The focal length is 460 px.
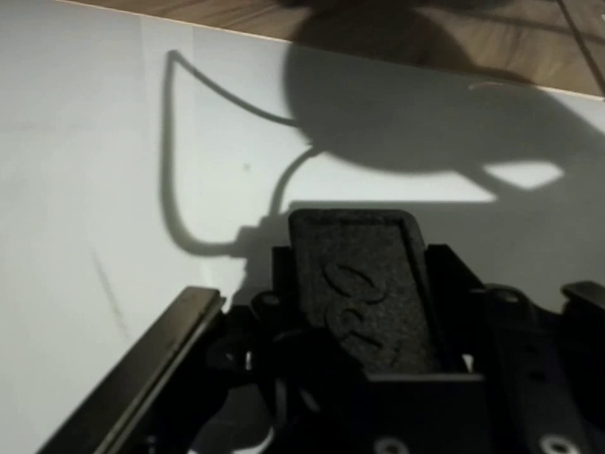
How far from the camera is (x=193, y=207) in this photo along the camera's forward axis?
10.19 inches

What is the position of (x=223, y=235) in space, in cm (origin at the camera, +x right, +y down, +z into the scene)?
(-4.2, 0.4, 24.1)

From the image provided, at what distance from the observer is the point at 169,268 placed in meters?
0.215

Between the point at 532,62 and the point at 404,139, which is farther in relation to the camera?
the point at 532,62

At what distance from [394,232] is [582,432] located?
9.9cm

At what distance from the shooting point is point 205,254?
0.745ft

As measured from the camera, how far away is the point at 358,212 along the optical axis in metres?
0.174

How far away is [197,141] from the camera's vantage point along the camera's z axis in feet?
1.061

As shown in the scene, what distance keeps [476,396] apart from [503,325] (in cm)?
2.4

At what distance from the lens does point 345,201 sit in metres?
0.288

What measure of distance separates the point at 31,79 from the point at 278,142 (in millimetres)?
228

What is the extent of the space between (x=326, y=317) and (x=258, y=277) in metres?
0.083

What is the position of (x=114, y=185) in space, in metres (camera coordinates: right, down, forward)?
(-0.111, -0.024, 0.267)

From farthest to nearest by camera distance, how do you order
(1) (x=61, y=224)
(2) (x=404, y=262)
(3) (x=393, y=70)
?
1. (3) (x=393, y=70)
2. (1) (x=61, y=224)
3. (2) (x=404, y=262)

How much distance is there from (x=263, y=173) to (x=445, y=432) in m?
0.234

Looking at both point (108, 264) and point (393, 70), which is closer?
point (108, 264)

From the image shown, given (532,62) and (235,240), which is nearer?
(235,240)

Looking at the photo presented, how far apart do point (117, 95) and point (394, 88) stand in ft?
0.858

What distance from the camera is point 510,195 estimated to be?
31.8 cm

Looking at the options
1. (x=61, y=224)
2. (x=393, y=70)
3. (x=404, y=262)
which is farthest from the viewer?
(x=393, y=70)

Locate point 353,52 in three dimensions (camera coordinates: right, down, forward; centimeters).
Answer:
(6.0, -20.8, 55.2)

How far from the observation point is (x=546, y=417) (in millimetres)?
78

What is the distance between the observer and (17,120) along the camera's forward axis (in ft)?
1.057
